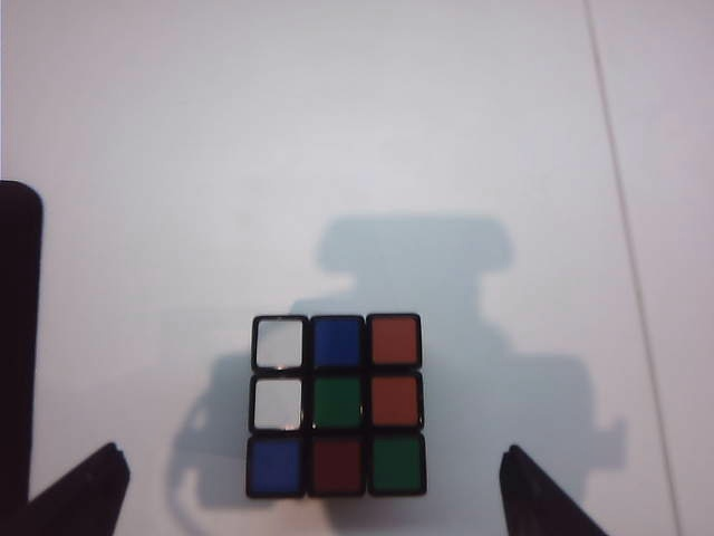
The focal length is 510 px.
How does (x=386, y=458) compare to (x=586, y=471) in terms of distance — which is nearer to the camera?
(x=386, y=458)

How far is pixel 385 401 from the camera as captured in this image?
0.542 ft

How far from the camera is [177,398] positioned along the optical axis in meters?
0.222

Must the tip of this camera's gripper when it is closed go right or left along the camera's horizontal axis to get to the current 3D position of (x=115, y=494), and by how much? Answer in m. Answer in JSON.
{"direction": "left", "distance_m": 0.034}

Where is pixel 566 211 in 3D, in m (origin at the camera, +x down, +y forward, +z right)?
(-0.026, 0.242, 0.096)

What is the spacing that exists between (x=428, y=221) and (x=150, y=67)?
15.8 centimetres

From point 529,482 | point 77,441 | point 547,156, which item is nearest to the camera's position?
point 529,482

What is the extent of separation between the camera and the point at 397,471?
160mm

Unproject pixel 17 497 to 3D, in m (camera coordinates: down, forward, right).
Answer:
(0.096, 0.211, -0.145)

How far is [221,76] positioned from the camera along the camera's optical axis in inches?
9.95

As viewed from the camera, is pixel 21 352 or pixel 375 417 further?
pixel 21 352

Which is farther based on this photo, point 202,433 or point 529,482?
point 202,433

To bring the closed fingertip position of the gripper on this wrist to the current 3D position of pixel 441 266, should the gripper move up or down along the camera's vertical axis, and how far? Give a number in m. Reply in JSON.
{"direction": "up", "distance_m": 0.037}

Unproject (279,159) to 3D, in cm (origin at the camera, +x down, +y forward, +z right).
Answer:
(-5.2, 24.5, -4.0)

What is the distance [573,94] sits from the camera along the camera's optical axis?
0.254m

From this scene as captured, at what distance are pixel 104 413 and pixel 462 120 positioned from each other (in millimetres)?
212

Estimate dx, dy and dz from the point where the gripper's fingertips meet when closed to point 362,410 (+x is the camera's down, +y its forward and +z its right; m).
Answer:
(0.009, 0.069, 0.008)

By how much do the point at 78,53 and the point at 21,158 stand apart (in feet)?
0.196

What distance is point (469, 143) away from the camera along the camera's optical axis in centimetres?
24.8

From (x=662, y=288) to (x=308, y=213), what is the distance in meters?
0.168

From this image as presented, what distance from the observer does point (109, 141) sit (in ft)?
0.804

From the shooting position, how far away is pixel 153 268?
233 mm

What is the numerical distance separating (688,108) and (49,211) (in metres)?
0.313

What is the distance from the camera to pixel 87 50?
0.254m

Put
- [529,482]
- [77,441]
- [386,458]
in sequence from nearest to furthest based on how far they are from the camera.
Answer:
[529,482], [386,458], [77,441]

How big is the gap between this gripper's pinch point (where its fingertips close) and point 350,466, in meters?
0.070

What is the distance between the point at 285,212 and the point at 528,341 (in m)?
0.127
